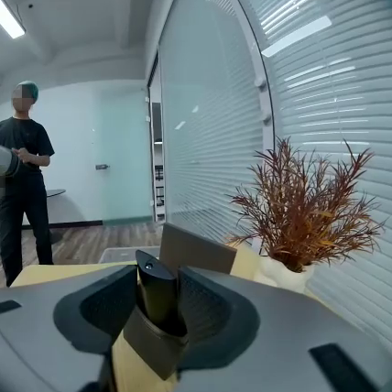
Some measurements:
camera range to the surface at (60, 124) (cm): 143
depth to the surface at (270, 135) (cm): 35
nearer item, the surface at (75, 239) vs the surface at (160, 140): surface at (75, 239)
camera range to the surface at (158, 207) (cm): 247
the surface at (236, 131) distance to camera (cm): 47
camera range to the surface at (103, 101) (cm): 167
